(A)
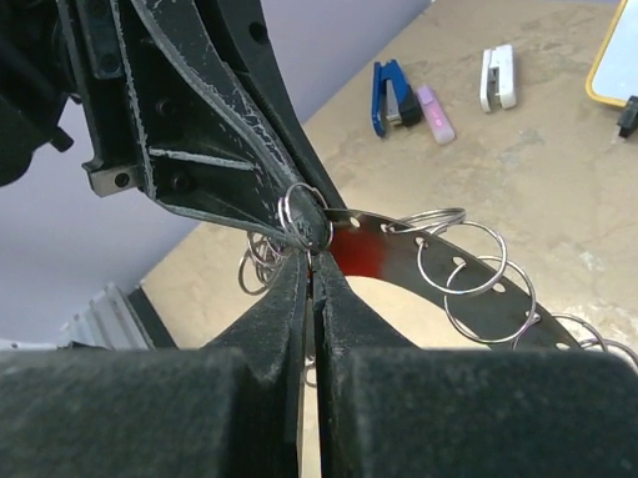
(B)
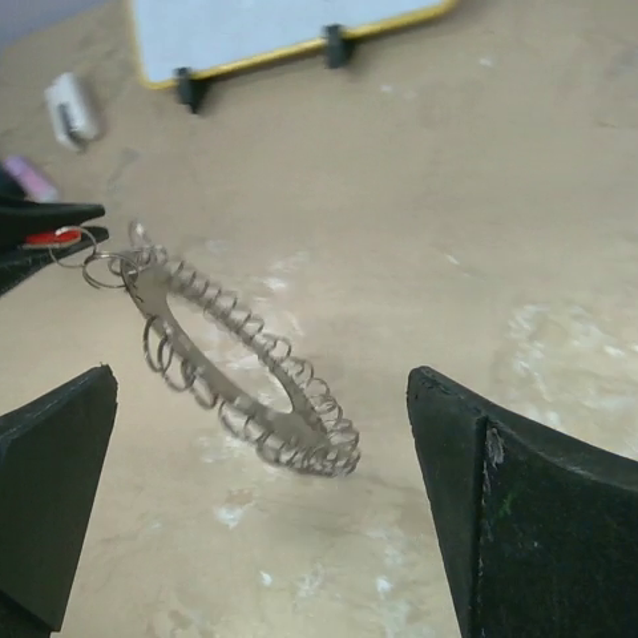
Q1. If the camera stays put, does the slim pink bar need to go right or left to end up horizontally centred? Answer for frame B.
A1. right

